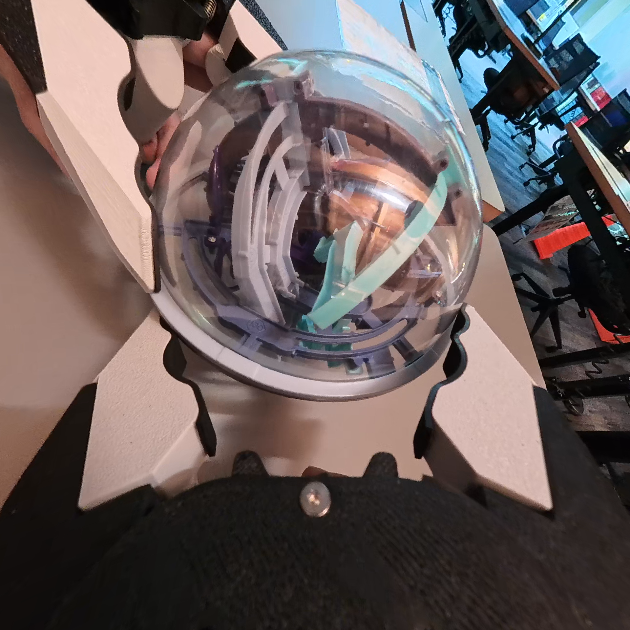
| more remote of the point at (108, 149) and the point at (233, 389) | The point at (233, 389). |
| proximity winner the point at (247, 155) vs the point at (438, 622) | The point at (438, 622). |
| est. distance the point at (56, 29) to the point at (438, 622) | 0.176 m. |
